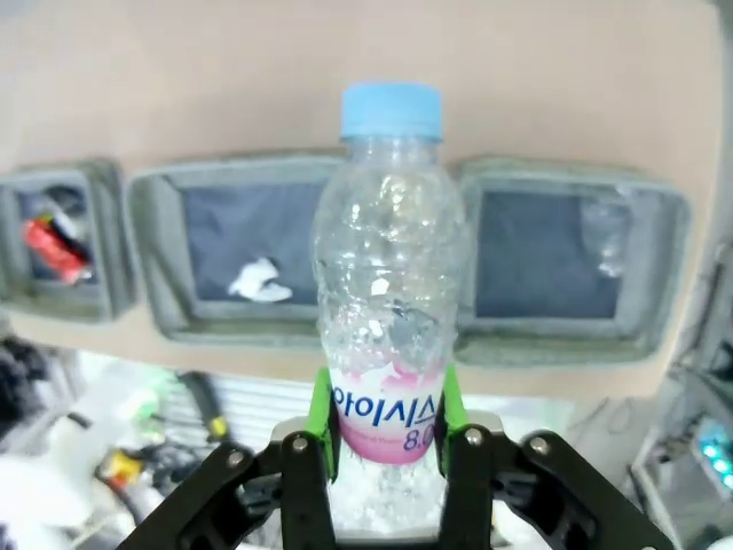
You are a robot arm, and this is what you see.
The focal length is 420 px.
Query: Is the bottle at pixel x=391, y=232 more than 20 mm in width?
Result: Yes.
